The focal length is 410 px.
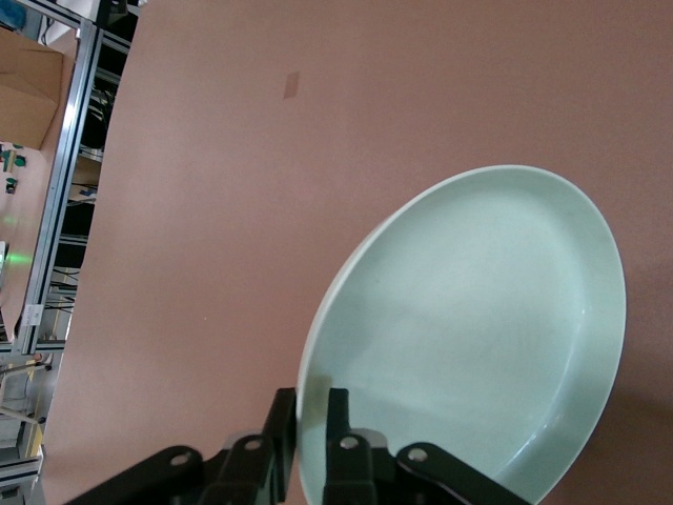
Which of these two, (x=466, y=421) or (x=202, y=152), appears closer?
(x=466, y=421)

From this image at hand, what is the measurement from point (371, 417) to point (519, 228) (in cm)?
9.9

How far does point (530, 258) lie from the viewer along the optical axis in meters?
0.18

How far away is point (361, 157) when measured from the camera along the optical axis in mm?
364

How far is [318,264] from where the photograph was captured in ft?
1.26

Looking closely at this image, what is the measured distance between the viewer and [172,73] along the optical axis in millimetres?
707

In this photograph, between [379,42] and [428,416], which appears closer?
[428,416]

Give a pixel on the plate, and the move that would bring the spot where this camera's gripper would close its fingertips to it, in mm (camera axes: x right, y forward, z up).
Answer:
(473,337), offset (69, 14, 27)

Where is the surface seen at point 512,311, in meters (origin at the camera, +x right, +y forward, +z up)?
(0.077, 0.182, -0.025)

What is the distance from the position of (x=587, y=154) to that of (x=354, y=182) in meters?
0.18

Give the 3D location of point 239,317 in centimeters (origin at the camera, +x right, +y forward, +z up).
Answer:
(-11.5, 46.6, -6.9)

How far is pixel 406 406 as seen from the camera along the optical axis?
173 millimetres

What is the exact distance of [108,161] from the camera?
90.9 cm

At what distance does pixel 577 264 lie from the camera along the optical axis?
0.18 meters

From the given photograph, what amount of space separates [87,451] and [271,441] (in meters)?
0.85

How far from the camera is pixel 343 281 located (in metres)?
0.14

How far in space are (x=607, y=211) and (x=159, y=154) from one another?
68.0 cm

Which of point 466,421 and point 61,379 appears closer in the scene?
point 466,421
